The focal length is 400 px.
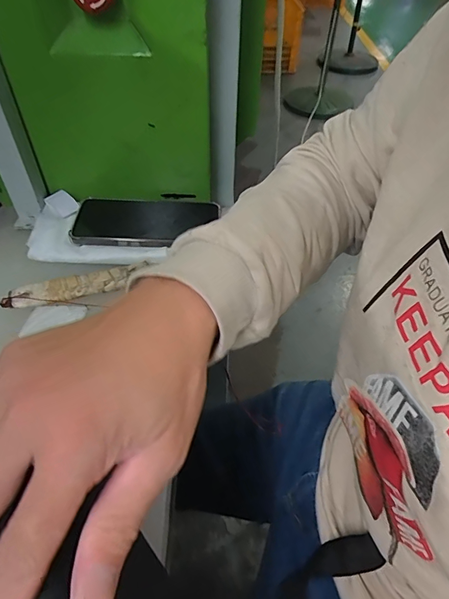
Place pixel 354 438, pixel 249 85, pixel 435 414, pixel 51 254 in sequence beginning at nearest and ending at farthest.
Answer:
pixel 435 414
pixel 354 438
pixel 51 254
pixel 249 85

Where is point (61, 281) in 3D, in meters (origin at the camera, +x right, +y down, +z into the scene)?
(-0.159, -0.017, 0.391)

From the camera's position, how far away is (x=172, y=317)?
21.3 centimetres

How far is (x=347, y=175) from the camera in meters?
0.328

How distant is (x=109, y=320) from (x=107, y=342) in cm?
1.7

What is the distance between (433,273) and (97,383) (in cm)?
18.4

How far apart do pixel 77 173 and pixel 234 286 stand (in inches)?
14.18

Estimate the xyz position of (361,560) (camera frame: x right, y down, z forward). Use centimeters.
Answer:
(10.2, 19.4, 29.8)

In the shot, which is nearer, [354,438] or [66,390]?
[66,390]

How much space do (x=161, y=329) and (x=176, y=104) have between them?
0.330 meters

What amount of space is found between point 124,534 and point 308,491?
25.5cm

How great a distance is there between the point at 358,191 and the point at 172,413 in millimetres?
244

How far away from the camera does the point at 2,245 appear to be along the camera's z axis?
443 mm

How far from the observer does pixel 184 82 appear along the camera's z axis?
0.422 metres

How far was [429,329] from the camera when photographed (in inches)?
8.65

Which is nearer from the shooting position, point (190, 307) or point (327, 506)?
point (190, 307)

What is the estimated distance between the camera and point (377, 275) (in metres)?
0.267

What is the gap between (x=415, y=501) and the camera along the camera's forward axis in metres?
0.225

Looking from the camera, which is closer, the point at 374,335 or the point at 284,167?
the point at 374,335

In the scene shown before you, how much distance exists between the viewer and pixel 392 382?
0.816ft

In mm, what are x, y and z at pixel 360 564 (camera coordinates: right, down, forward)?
(102, 197, 298)

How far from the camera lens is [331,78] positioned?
2.417m

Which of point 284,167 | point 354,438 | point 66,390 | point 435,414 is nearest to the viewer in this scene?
point 66,390
